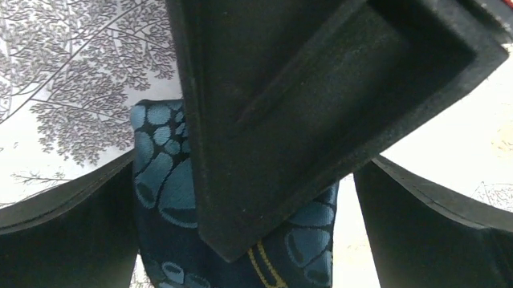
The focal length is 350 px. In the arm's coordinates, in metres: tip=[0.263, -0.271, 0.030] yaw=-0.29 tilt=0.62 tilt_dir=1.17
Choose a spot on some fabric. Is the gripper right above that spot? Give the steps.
Fabric: pixel (283, 269)
Spot straight below the gripper: (256, 151)
Offset right in the picture ≈ 0.003 m
Offset up in the picture ≈ -0.007 m
Picture right, in the arm's axes = (cos(yaw), sin(yaw)) = (cos(-0.29), sin(-0.29)) = (0.958, -0.286)
Picture up, in the arm's axes = (-sin(yaw), cos(yaw)) = (0.286, 0.958)
Move = offset right · picture right + offset up · picture up = 0.003 · (0.958, -0.286) + (-0.007) · (0.286, 0.958) = (0.001, -0.008) m
Target = tip + move = (0.263, -0.271) + (0.001, -0.008) = (0.264, -0.279) m
Distance to move = √(0.001² + (-0.008)²) = 0.008 m
Lined up (within 0.02 m)? 0.008 < 0.02, so yes
